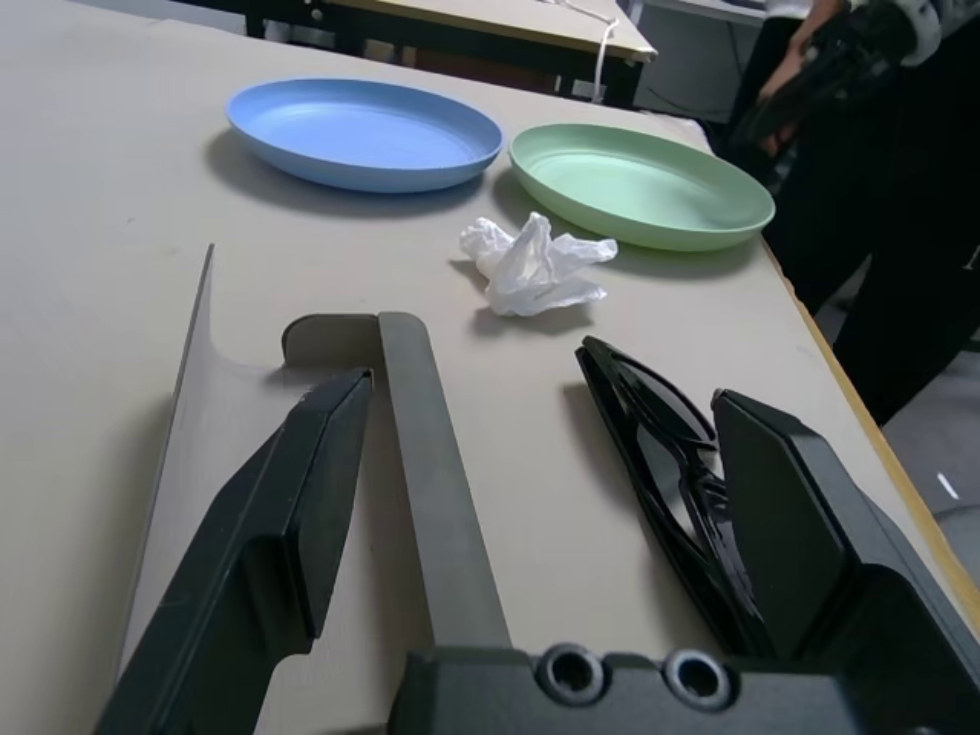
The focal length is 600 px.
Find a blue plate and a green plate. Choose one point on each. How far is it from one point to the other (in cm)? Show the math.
Blue plate: at (348, 133), depth ≈ 44.4 cm
Green plate: at (623, 184), depth ≈ 47.4 cm
Gap across the image ≈ 21.3 cm
Depth gap = 47.4 - 44.4 = 3.0 cm
Distance = √(gap across the image² + depth gap²) = √(21.3² + 3.0²) = 21.5 cm
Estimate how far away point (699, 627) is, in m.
0.190
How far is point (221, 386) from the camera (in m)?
0.231
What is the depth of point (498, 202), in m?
0.408
